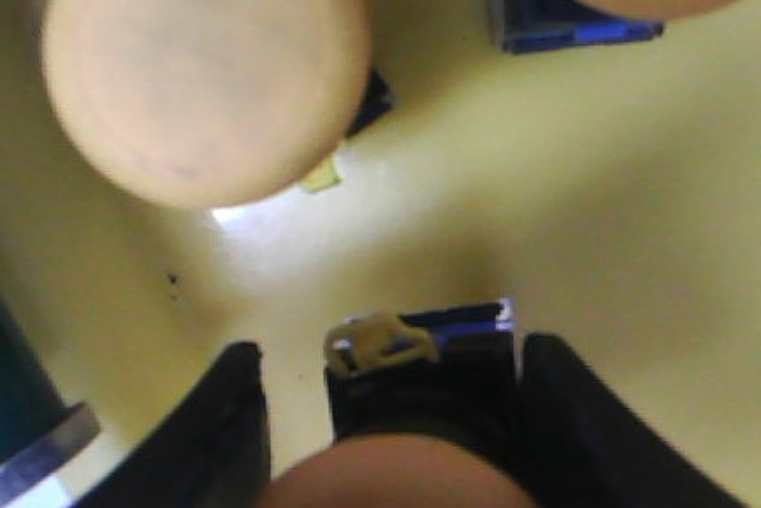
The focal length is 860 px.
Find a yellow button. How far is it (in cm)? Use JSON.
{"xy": [206, 23], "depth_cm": 10.4}
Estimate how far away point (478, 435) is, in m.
0.11
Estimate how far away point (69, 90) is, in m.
0.10
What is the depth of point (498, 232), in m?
0.18
